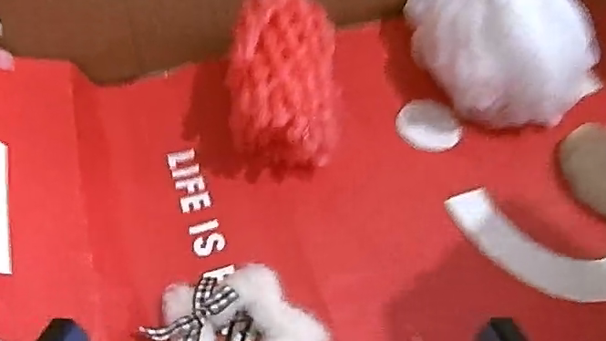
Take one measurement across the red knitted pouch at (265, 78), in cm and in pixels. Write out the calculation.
Real span ≈ 4.6 cm
Opposite edges: (225, 82), (334, 73)
Span in pixels = √((334 - 225)² + (82 - 73)²) = 109 px
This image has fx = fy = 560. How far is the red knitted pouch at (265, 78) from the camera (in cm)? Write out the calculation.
Depth = focal length · real span / span in pixels = 560 · 4.6 / 109 = 23.6 cm
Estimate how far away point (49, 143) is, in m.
0.23
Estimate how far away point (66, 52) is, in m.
0.25
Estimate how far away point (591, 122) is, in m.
0.26
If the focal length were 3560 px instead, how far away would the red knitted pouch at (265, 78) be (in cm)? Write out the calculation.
Depth = focal length · real span / span in pixels = 3560 · 4.6 / 109 = 150.2 cm
